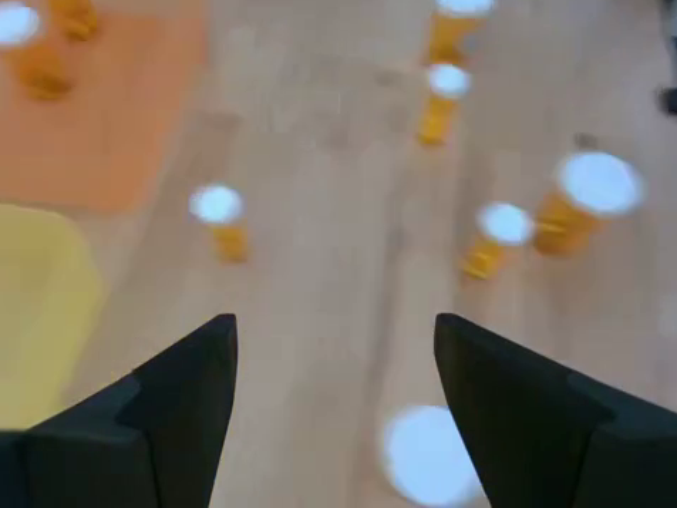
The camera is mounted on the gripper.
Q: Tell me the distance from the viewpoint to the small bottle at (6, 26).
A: Somewhere near 14.1 inches.
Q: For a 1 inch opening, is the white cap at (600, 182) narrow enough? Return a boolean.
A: false
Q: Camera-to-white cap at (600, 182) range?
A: 11.0 inches or so.
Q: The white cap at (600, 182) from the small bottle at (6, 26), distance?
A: Roughly 17.4 inches.
